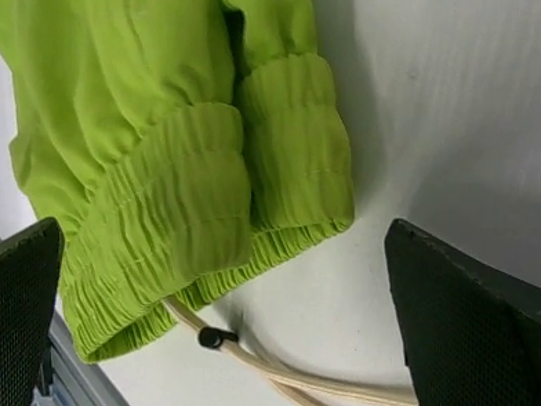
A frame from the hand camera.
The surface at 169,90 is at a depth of 15.4 cm.
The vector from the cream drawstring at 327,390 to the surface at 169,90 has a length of 11.7 cm.
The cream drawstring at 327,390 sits 18.9 cm from the camera.
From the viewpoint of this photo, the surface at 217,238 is 15.3 cm away.
